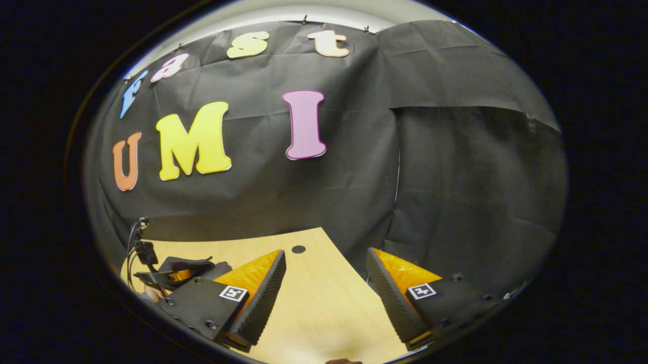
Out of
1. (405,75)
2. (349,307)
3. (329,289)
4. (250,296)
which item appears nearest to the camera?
(250,296)

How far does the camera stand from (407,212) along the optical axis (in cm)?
78.7

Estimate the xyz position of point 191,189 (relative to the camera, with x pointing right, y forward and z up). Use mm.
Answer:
(-572, 529, -18)

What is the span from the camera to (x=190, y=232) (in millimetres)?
555

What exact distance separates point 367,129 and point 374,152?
13.4cm

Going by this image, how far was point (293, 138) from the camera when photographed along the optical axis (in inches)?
24.40

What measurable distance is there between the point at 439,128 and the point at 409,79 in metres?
0.311

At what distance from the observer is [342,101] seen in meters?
0.638

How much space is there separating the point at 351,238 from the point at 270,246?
459mm

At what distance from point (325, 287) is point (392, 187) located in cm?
65.7

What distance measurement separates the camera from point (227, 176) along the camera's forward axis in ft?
1.921

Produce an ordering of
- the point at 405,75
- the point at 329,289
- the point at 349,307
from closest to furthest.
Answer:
the point at 349,307 < the point at 329,289 < the point at 405,75

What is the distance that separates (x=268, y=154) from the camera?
24.37 inches

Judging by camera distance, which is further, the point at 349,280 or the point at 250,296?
the point at 349,280

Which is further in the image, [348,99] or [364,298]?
[348,99]

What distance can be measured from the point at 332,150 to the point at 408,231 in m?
0.643

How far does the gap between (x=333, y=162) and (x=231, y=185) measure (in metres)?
0.464

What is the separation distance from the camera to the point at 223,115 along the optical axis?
1.684ft

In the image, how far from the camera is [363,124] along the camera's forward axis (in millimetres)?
705

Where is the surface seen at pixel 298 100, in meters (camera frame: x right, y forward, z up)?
(-0.105, 0.565, 0.391)

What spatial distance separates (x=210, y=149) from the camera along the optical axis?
0.529m

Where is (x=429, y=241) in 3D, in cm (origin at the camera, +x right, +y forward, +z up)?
(54.6, 67.8, -33.1)

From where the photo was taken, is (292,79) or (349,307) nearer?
(349,307)
